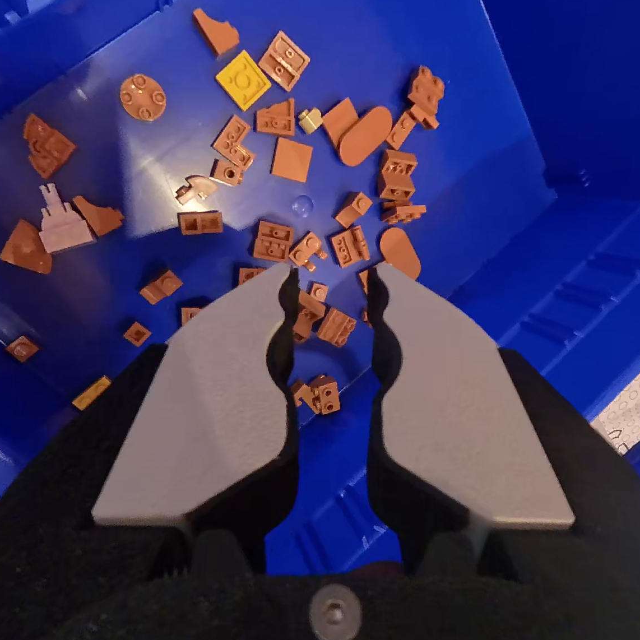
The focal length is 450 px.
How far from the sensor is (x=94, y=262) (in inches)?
7.23

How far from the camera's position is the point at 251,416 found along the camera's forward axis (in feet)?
0.260

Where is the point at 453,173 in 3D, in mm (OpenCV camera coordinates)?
(71, -77, 230)

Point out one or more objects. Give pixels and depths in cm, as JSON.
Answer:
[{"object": "big blue bin", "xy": [553, 9], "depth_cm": 18.7}]

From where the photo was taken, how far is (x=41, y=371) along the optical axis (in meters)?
0.188

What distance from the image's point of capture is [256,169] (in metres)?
0.195

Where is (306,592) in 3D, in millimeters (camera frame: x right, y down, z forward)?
(-1, 31, 53)

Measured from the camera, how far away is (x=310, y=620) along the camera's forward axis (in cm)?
5.1

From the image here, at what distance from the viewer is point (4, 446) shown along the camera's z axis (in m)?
0.148

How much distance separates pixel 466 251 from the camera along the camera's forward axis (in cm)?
24.6

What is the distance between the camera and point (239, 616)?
5.1 centimetres
